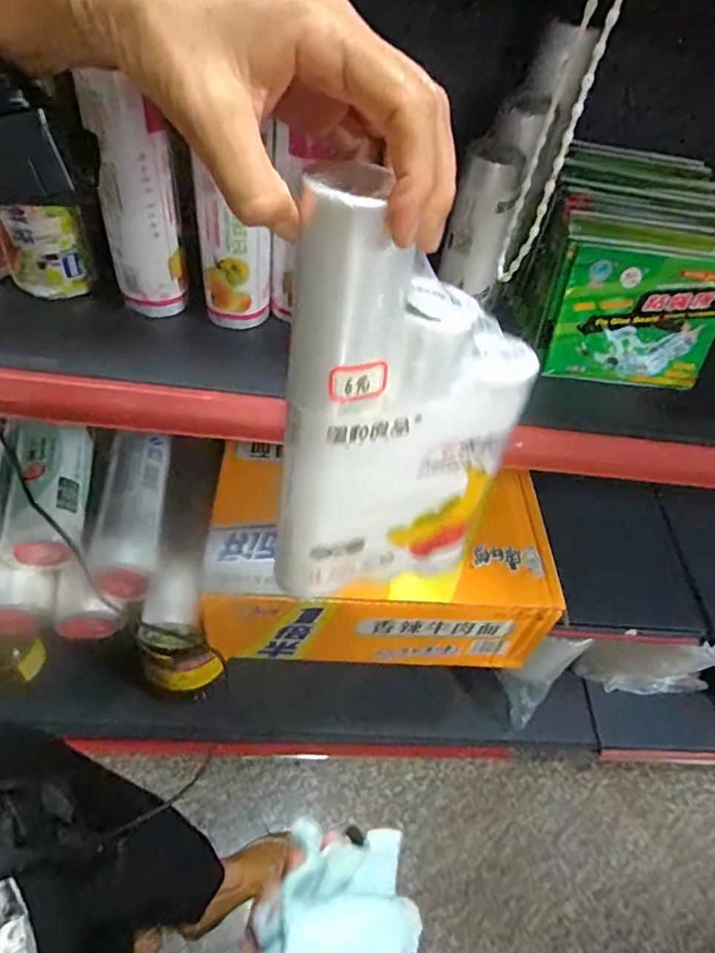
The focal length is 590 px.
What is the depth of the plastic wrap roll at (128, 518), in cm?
74.0
